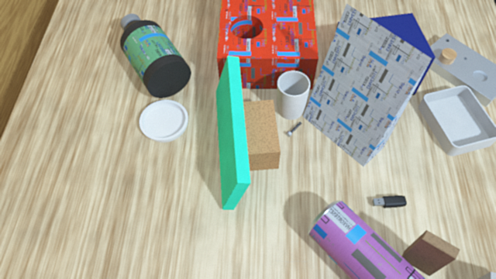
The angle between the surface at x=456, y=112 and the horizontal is 0 deg.
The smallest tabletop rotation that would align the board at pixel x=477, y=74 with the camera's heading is 40 deg.
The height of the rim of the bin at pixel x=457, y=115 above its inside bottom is 20 mm.
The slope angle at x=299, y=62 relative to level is 88 deg.
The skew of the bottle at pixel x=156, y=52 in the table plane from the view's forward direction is 31 deg.
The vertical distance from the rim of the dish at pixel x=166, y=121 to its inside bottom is 8 mm.
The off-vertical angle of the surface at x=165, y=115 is 90 deg.
